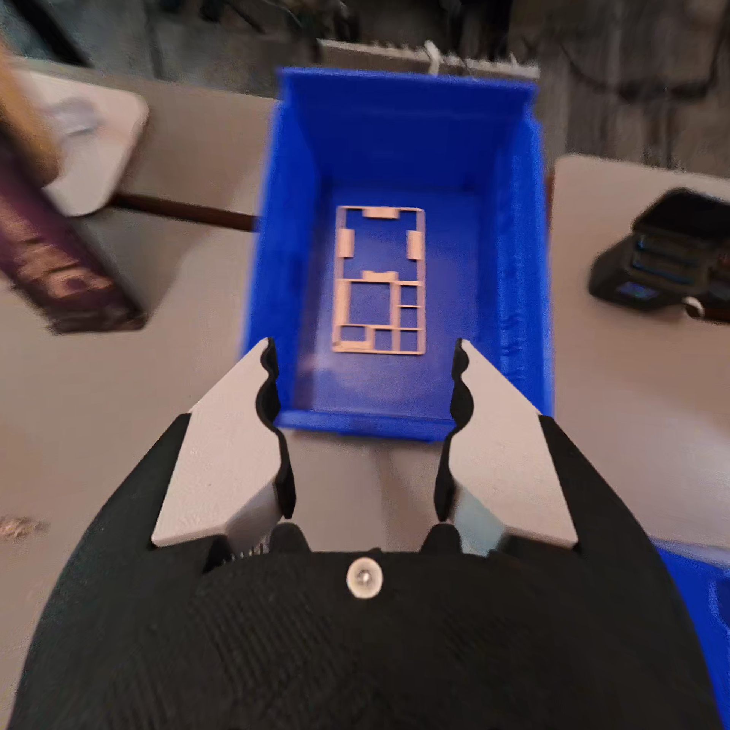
What is the true 3D distance from the point at (333, 409) to the point at (6, 354)? Reply in plain English.
Taking depth into account, the point at (333, 409) and the point at (6, 354) are 338 millimetres apart.
Identify whichever of the point at (6, 354) and the point at (0, 257) lies farther from the camera. Reply in plain English.
Of the point at (6, 354) and the point at (0, 257), the one sitting further away is the point at (6, 354).
Compare the point at (496, 92) with the point at (332, 20): which one is closer to the camera? Reply in plain English.
Of the point at (496, 92) and the point at (332, 20), the lower depth value goes to the point at (496, 92).
I need to know if the point at (474, 662) is closer than 96 millimetres to the camera.
yes
Find the depth of the point at (501, 185). Reply in plain English.
The distance from the camera to the point at (501, 185) comes out to 292 millimetres.
How far does the camera sit from the point at (333, 409)? Reply in plain English.
The distance from the camera to the point at (333, 409) comes out to 302 millimetres.
How far is the point at (501, 185) to the point at (332, 20)? Reply in plain English.
Straight-line distance, the point at (501, 185) to the point at (332, 20): 1556 millimetres.
